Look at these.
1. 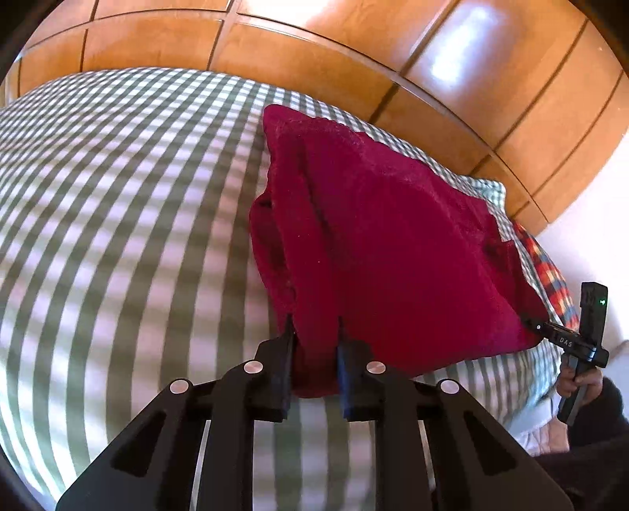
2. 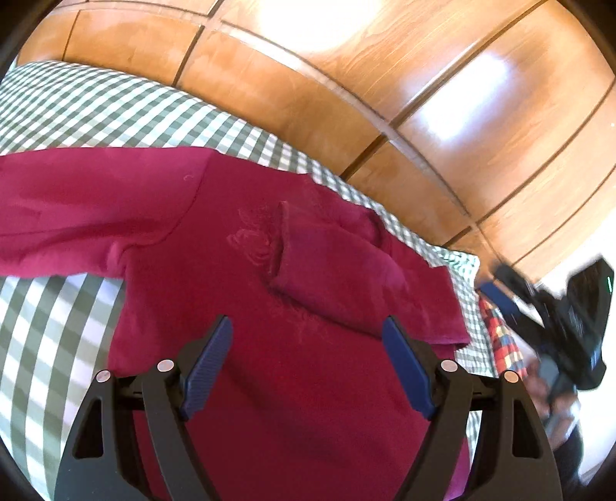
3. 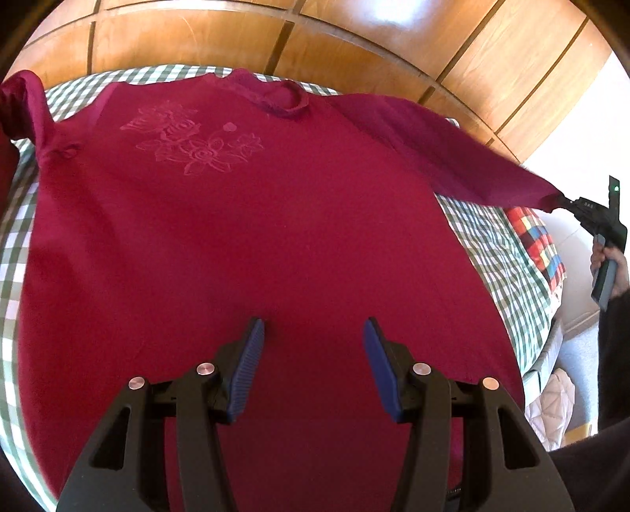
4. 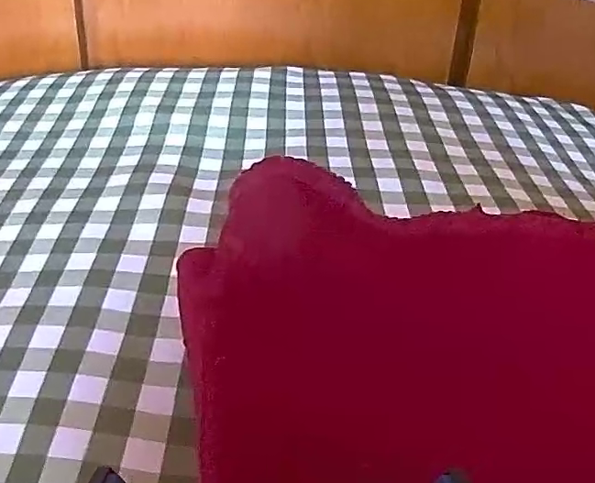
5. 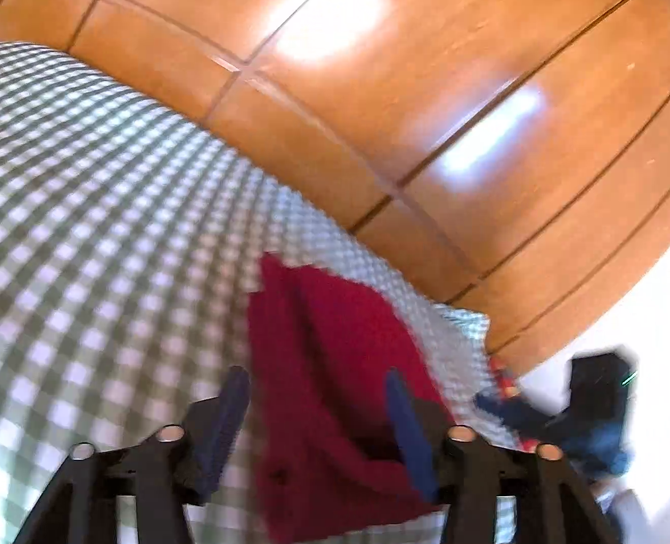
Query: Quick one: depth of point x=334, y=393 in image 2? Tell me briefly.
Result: It's 0.157 meters away.
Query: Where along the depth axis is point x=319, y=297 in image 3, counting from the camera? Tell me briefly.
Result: I'd estimate 0.142 meters.
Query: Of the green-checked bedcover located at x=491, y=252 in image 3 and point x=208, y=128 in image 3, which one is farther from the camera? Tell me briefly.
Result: The green-checked bedcover located at x=491, y=252 in image 3, I'd say.
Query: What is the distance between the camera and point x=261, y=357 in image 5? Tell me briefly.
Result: 0.263 meters.
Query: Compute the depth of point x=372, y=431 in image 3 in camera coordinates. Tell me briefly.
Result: It's 0.108 meters away.
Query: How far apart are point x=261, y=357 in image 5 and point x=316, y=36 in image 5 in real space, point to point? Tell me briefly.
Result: Somewhere around 0.539 meters.
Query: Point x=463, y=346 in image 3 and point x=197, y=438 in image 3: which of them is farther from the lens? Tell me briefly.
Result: Point x=463, y=346 in image 3 is the farther one.
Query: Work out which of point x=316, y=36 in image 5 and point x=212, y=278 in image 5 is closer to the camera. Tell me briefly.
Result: Point x=212, y=278 in image 5 is the nearer one.
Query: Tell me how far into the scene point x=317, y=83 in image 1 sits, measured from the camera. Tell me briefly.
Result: Roughly 0.412 meters from the viewpoint.
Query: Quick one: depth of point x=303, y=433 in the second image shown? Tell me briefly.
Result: The camera is 0.128 meters from point x=303, y=433 in the second image shown.
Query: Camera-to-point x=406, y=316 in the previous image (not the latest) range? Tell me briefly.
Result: Estimated at 0.231 meters.
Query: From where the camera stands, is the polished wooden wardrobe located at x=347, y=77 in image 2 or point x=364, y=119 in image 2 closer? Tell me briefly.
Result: The polished wooden wardrobe located at x=347, y=77 in image 2 sits closer.
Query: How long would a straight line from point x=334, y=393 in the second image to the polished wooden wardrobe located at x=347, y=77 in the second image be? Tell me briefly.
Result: About 0.438 meters.
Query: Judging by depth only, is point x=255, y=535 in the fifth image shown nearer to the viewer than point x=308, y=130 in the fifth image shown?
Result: Yes.
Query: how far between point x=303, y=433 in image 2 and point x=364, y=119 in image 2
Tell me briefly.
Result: About 0.455 meters.
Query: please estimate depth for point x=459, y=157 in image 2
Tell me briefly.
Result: I'd say 0.404 meters.
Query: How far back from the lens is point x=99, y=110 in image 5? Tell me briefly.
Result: Close to 0.302 meters.
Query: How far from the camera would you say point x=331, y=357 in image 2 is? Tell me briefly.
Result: Looks like 0.175 meters.
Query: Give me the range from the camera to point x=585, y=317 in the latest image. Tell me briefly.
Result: 0.984 meters.
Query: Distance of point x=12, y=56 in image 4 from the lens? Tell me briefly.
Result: It's about 0.534 meters away.
